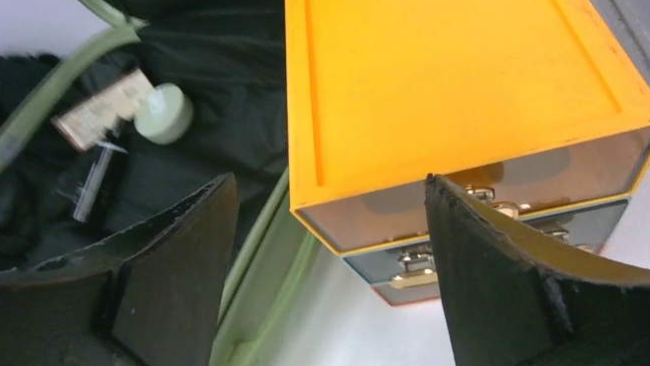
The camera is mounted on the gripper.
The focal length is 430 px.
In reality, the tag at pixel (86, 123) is 0.05 meters wide.
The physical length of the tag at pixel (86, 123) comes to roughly 0.13 meters.
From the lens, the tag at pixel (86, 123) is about 0.56 meters away.
